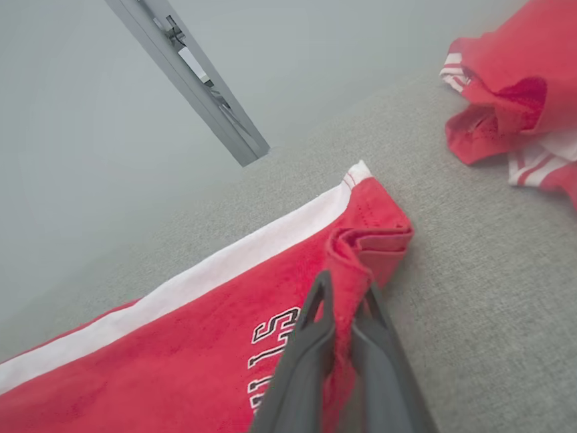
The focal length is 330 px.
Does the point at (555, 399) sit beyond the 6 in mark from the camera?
No.
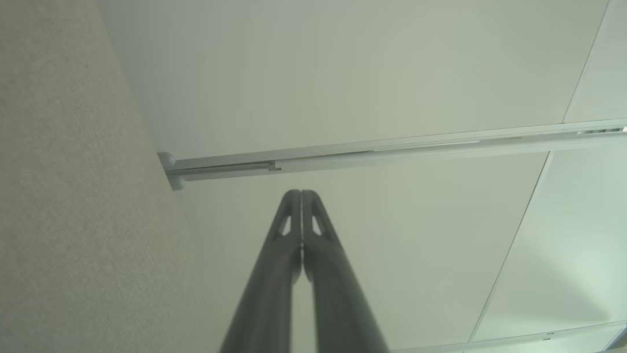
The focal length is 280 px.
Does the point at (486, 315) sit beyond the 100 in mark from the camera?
No.
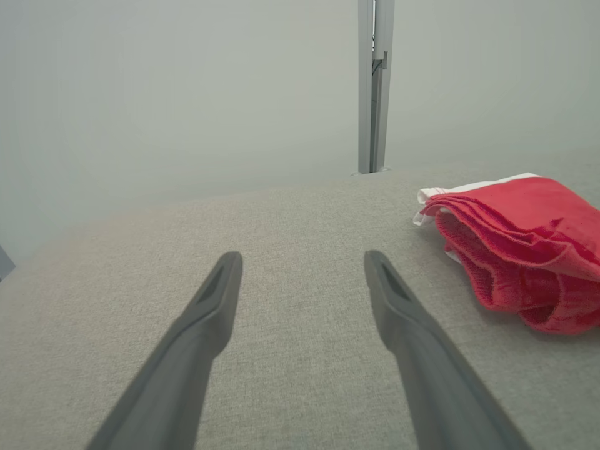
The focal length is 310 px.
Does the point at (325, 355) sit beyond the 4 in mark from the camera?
Yes.
